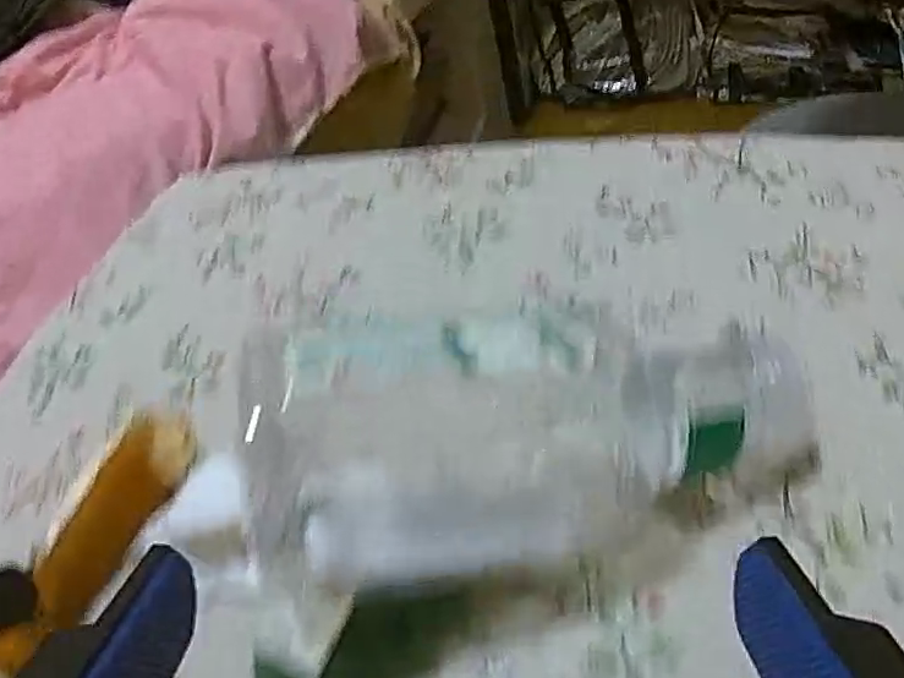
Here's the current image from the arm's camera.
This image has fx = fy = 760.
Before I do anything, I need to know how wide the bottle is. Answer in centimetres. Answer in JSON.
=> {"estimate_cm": 6.5}
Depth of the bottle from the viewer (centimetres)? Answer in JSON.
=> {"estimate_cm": 17.3}
